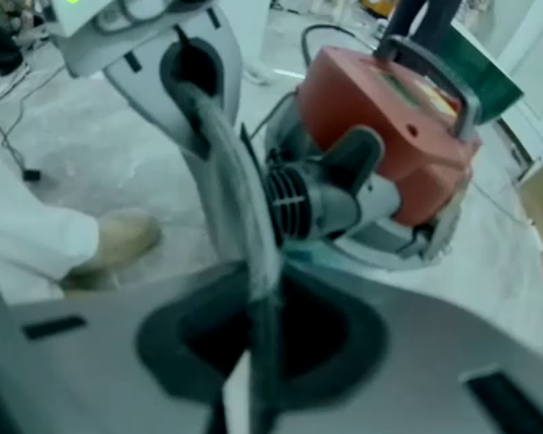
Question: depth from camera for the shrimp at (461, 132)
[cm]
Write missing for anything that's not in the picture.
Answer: missing

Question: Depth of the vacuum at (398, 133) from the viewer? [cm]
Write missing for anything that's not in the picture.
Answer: approximately 11.4 cm

